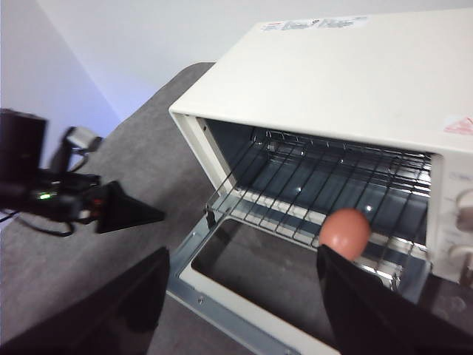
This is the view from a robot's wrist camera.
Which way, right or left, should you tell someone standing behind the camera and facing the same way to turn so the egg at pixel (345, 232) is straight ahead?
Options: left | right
right
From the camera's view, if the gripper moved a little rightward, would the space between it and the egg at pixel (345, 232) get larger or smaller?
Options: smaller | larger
smaller
